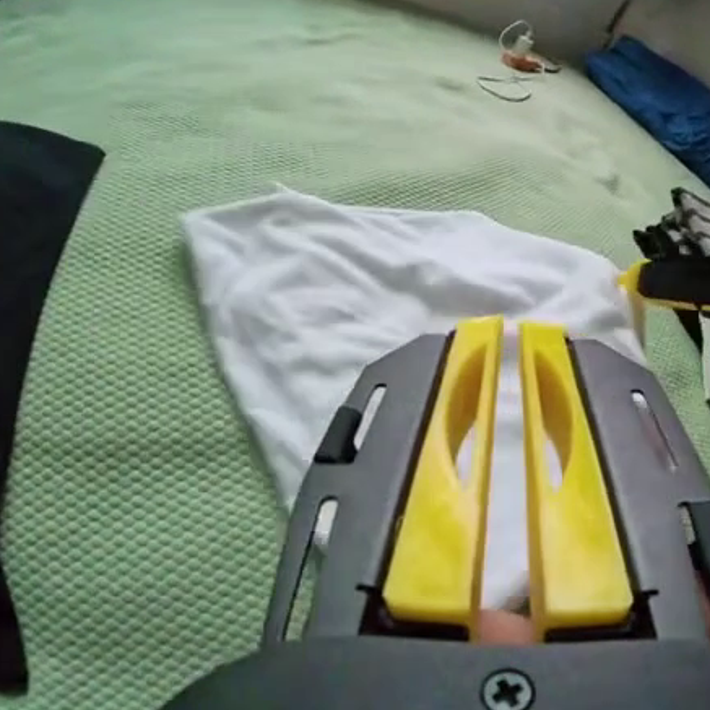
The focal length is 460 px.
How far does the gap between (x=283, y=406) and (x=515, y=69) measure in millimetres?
1416

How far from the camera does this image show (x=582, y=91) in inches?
53.39

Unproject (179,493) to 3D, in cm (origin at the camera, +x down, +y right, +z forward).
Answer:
(9.3, -12.7, 31.4)

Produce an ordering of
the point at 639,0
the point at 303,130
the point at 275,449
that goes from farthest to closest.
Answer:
the point at 639,0 → the point at 303,130 → the point at 275,449

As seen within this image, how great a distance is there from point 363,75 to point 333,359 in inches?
28.28

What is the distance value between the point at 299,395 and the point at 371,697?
1.046 feet

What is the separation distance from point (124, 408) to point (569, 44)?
7.395ft

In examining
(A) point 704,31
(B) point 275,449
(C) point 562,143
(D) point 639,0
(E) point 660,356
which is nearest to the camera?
(B) point 275,449

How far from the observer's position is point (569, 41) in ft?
5.39

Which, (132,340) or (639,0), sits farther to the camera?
(639,0)

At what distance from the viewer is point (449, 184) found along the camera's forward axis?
24.56 inches

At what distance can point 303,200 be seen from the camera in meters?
0.49

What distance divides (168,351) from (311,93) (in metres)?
0.55

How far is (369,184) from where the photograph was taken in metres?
0.57

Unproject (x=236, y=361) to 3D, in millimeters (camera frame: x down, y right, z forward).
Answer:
(5, -97, 378)

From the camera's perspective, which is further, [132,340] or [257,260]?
[257,260]

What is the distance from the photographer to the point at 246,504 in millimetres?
317

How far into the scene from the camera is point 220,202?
0.49m

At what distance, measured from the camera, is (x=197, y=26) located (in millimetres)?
814

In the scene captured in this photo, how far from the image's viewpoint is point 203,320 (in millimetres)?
396

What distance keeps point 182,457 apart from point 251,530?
0.235ft

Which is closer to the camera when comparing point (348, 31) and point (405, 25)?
point (348, 31)

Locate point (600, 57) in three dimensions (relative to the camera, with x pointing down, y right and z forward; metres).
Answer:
(-1.323, 0.960, 1.531)
